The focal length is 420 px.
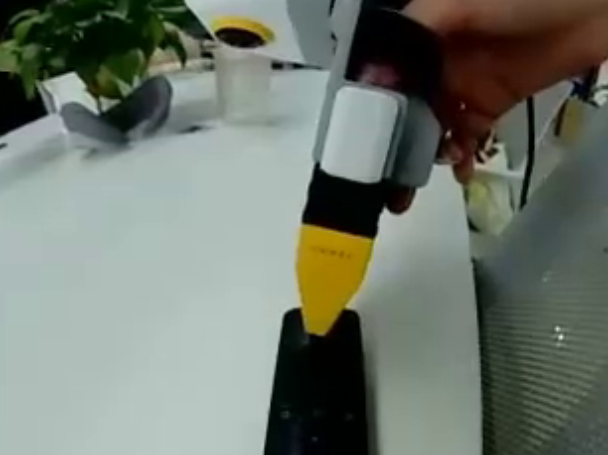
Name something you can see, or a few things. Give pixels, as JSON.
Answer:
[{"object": "clear cup", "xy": [241, 78]}]

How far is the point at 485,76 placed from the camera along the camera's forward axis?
6.40 inches

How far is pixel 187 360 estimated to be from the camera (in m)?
0.187

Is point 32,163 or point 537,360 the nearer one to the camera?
point 537,360

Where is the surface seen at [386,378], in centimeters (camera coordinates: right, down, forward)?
(3.7, 6.6, 17.5)

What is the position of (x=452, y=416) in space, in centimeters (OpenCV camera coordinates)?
(6.3, 7.6, 15.5)

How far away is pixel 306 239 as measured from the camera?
0.151m

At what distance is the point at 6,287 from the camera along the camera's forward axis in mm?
254

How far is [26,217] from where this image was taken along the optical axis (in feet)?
1.201

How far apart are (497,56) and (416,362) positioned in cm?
14.4

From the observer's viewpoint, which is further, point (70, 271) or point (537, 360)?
point (70, 271)

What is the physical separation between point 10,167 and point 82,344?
1.805ft

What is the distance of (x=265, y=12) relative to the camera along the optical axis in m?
0.154

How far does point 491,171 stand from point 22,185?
42.53 inches

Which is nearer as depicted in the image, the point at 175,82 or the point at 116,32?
the point at 116,32

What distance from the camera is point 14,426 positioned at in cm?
14.8

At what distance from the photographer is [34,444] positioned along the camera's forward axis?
0.459ft

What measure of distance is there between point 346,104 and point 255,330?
0.126 metres
